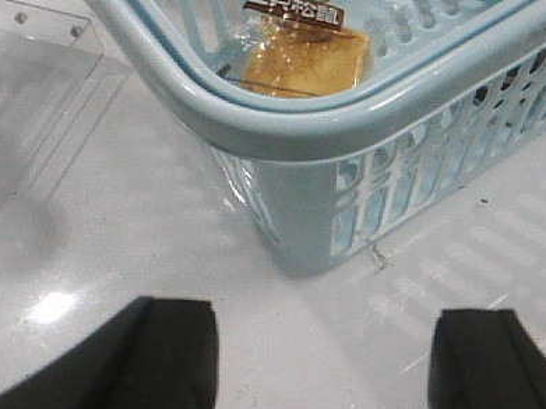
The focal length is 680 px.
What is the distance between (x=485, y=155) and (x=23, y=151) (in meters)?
0.296

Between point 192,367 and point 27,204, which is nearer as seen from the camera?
point 192,367

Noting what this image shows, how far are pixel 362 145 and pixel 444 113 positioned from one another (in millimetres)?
121

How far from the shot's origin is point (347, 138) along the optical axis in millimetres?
228

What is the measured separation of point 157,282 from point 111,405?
1.056 ft

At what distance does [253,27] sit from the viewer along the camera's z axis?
415mm

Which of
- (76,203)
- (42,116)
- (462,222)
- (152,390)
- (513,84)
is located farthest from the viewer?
(42,116)

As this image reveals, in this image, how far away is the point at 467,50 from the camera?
9.19 inches

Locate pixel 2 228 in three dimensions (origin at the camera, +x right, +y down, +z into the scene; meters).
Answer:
(-0.164, 0.014, 0.437)

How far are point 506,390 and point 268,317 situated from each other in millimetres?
305

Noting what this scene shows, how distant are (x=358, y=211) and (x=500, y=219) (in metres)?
0.117

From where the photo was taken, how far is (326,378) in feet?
1.212

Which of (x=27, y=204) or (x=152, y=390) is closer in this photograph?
(x=152, y=390)

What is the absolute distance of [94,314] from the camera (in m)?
0.401

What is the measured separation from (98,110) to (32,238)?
0.328ft

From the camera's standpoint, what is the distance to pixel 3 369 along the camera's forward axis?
1.278 feet

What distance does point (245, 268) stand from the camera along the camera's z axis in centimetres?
40.7

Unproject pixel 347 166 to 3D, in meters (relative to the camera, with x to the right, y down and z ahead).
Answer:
(0.035, -0.018, 0.318)

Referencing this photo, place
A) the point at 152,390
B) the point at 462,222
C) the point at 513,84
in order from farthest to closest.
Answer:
the point at 462,222, the point at 513,84, the point at 152,390

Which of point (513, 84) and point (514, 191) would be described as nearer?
point (513, 84)

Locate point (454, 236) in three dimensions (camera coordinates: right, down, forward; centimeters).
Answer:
(10.9, 1.9, 40.4)

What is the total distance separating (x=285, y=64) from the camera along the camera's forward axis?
0.410m

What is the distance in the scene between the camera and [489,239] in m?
0.400
